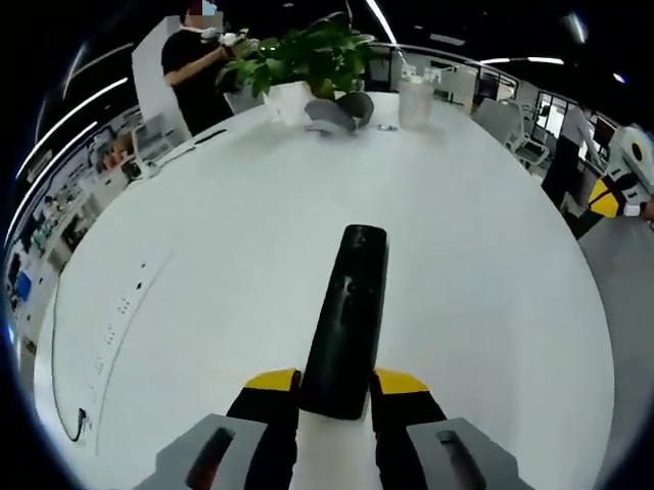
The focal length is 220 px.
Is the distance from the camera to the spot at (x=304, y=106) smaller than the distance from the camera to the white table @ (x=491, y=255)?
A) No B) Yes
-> A
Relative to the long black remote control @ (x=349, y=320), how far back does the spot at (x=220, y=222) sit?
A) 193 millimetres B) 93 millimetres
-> B
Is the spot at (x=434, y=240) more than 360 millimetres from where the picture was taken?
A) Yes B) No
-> B
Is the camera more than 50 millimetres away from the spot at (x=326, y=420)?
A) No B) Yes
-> B
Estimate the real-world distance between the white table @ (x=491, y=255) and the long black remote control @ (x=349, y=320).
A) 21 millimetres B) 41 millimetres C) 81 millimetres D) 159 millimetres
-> D
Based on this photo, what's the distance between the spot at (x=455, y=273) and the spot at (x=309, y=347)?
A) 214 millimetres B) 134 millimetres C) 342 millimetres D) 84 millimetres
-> B
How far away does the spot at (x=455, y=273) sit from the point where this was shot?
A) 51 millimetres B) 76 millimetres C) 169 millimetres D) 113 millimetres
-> C
